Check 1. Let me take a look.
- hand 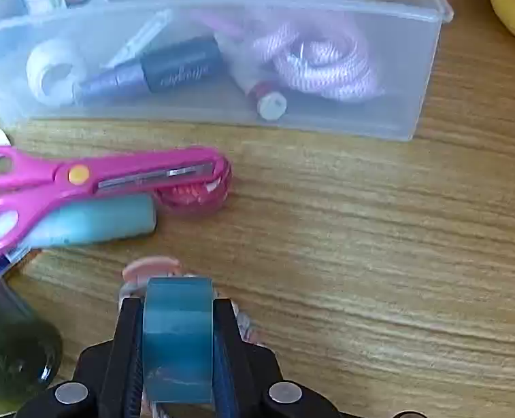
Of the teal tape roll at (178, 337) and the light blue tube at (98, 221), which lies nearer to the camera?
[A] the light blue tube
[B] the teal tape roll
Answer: [B]
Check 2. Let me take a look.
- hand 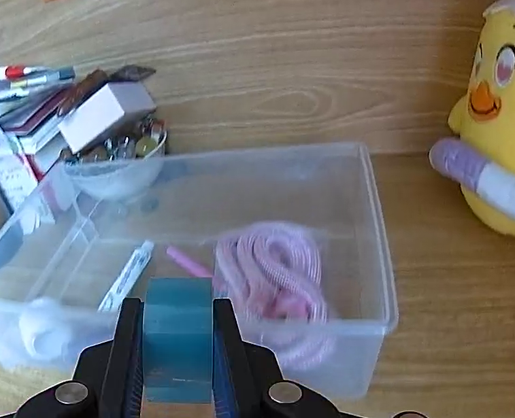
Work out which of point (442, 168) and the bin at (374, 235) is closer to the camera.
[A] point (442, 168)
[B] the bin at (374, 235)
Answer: [B]
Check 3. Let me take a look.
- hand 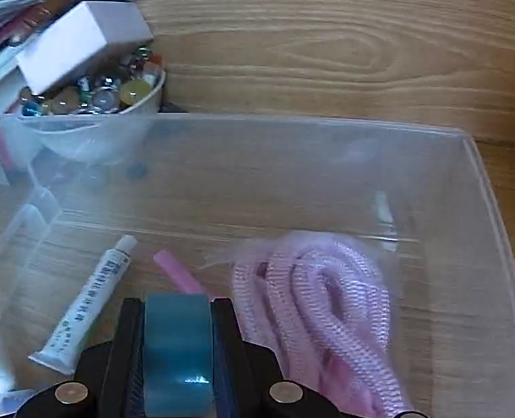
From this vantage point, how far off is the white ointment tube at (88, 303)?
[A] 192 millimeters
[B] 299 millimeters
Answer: [A]
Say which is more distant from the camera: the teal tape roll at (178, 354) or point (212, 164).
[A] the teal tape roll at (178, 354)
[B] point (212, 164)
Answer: [B]
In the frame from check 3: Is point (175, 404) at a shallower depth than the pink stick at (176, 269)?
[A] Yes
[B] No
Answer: [A]
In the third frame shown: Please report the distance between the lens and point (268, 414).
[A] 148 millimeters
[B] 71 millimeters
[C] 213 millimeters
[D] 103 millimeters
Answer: [B]
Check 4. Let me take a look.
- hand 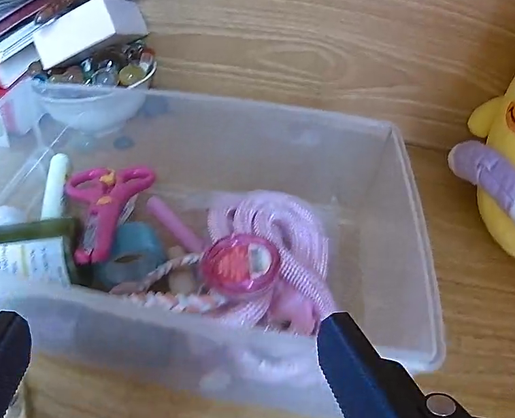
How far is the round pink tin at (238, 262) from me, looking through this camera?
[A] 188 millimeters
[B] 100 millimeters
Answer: [A]
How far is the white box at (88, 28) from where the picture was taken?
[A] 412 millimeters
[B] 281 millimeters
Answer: [B]
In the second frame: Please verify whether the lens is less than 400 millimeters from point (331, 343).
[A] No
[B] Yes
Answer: [B]
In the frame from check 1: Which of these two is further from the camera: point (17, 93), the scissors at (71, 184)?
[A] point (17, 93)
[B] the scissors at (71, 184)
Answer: [A]
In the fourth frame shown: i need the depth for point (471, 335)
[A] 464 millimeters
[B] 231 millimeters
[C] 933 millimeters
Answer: [B]
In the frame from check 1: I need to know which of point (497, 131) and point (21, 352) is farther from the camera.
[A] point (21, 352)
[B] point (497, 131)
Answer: [B]
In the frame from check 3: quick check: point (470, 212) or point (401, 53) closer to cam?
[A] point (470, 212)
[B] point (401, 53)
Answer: [A]
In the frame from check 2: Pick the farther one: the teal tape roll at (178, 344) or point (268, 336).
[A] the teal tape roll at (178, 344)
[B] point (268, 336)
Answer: [B]
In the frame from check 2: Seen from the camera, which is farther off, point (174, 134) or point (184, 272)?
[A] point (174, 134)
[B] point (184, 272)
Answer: [A]
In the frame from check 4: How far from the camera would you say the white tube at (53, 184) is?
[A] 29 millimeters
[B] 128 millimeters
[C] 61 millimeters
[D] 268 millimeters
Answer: [D]
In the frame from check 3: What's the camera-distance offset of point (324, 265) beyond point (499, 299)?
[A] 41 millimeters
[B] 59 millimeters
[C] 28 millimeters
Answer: [B]
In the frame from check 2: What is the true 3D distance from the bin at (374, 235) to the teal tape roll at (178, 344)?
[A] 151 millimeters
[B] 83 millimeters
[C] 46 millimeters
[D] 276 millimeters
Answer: [A]
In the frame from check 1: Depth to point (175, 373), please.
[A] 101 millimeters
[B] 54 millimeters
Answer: [A]
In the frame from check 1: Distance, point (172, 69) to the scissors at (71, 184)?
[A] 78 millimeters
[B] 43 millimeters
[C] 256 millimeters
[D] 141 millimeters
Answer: [A]
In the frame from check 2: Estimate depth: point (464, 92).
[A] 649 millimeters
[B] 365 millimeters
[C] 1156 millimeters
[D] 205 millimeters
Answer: [B]
